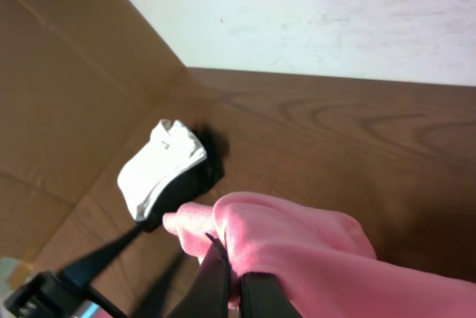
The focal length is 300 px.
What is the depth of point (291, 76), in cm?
71.5
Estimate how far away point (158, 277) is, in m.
0.591
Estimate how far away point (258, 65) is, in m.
0.779
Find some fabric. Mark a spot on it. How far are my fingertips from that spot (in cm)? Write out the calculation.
Where the fingertips would meet: at (234, 261), depth ≈ 9.5 cm
Fabric: at (174, 151), depth ≈ 65.8 cm
Forward = object depth − fingertip depth = 65.8 − 9.5 = 56.3 cm
Right of the fingertips ≈ -13.4 cm
Down from the fingertips ≈ -3.9 cm
Total distance = √(forward² + right² + down²) = √(56.3² + (-13.4)² + (-3.9)²) = 58.0 cm
